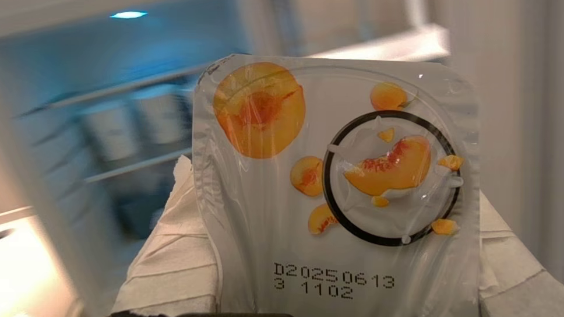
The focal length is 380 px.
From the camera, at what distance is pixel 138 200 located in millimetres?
663

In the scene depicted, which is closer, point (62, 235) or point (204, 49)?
point (62, 235)

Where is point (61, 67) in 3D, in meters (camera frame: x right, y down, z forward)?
(-0.359, -0.148, 0.623)

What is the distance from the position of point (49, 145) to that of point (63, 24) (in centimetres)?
18.9

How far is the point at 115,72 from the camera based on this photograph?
658mm

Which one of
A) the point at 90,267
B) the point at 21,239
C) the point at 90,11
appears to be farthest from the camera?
the point at 21,239

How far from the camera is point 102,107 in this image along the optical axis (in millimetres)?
624

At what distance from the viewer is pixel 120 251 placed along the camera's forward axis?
25.82 inches

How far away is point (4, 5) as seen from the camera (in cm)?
41.3

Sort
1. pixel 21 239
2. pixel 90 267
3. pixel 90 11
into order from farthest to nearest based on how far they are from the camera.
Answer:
pixel 21 239
pixel 90 267
pixel 90 11

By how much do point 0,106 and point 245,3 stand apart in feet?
1.057

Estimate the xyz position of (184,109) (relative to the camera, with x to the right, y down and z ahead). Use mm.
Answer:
(-165, -83, 647)

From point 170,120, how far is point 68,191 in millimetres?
190

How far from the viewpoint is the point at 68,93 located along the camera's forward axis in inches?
24.72

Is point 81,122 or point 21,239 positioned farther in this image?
point 21,239

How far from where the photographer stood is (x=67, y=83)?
0.635 meters

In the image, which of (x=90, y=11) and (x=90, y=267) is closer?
(x=90, y=11)

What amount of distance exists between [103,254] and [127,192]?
11.0 cm

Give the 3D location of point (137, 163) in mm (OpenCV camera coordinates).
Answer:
(-227, 8, 602)

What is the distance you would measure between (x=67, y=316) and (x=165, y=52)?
448 mm

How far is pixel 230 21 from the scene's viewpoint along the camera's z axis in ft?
2.160

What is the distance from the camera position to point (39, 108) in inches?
21.32

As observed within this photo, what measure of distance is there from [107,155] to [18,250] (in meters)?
0.458
